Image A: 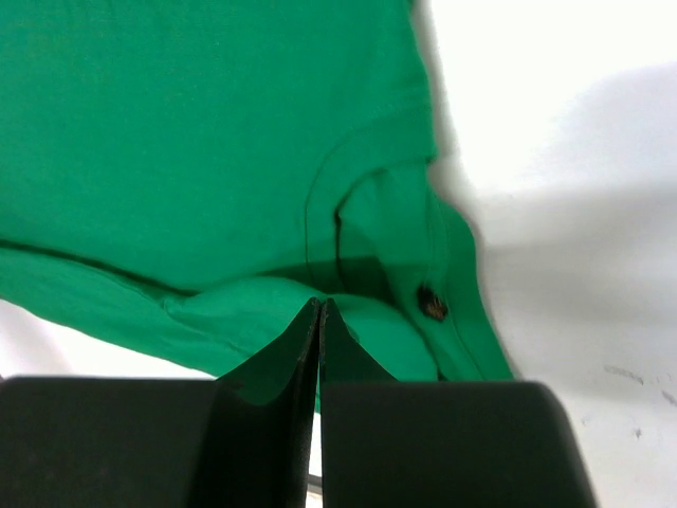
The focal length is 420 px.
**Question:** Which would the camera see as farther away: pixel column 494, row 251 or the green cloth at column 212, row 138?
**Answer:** The green cloth at column 212, row 138

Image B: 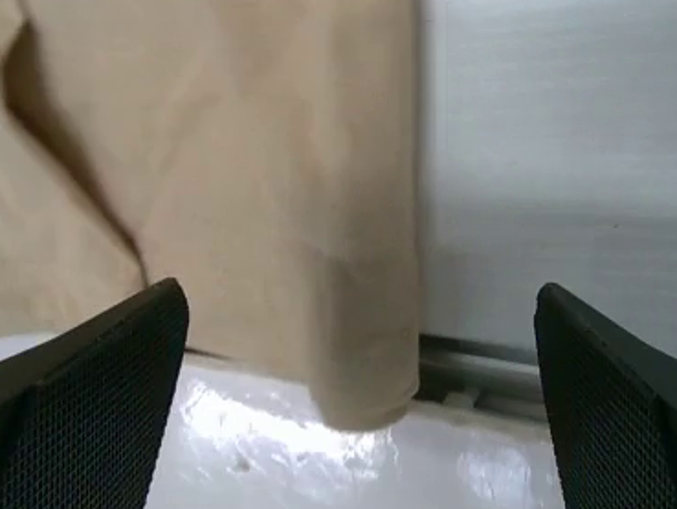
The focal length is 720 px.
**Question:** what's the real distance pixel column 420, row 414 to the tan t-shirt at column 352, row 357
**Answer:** About 0.030 m

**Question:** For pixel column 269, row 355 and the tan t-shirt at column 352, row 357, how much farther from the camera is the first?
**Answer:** About 0.030 m

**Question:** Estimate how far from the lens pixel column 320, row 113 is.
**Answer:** About 0.169 m

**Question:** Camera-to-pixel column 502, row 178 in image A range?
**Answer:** About 0.162 m

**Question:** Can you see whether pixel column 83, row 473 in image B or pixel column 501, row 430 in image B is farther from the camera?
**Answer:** Pixel column 501, row 430 in image B

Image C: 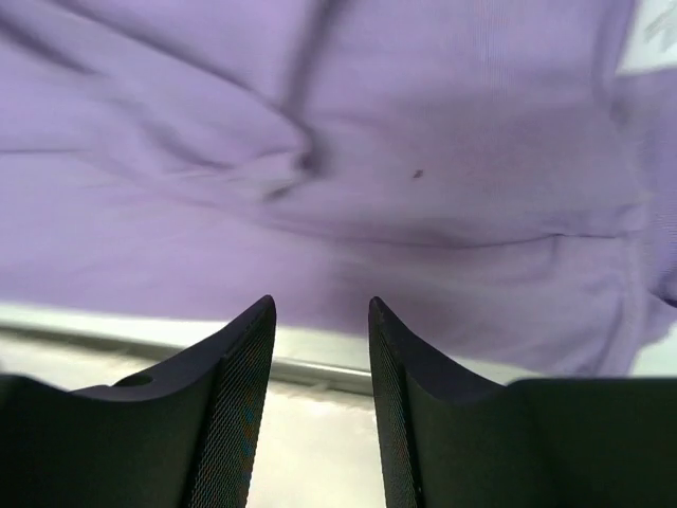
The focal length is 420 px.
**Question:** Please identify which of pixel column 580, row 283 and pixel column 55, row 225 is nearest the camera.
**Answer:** Pixel column 580, row 283

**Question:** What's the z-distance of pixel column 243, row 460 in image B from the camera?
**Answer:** About 0.265 m

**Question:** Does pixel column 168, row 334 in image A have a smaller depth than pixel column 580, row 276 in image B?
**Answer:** No

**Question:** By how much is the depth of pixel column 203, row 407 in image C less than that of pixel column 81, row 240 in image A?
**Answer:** 0.265 m

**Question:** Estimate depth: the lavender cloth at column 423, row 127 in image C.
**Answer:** About 0.164 m

